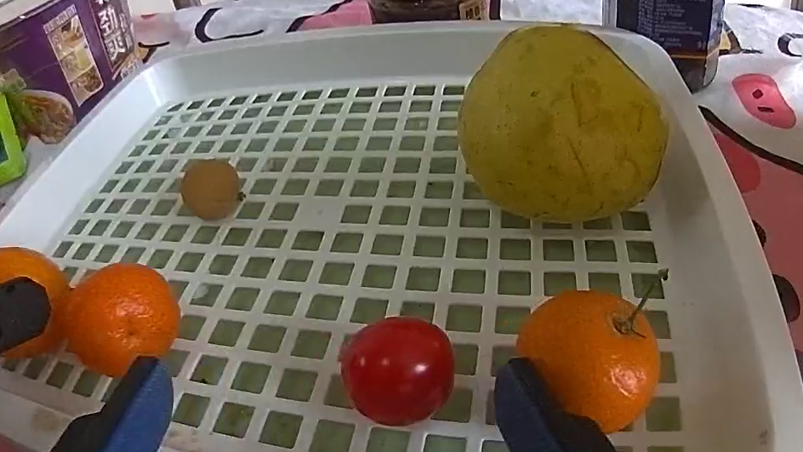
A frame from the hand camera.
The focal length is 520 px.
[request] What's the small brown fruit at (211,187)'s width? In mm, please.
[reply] Around 27 millimetres.
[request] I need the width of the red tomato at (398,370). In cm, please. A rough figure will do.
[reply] Around 3 centimetres.
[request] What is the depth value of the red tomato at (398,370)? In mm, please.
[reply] Around 124 millimetres.
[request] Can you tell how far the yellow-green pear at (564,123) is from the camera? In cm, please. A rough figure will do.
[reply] Around 14 centimetres.
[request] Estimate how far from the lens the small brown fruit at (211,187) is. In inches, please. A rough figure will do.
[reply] Around 8 inches.
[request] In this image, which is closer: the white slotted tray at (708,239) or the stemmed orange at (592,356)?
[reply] The stemmed orange.
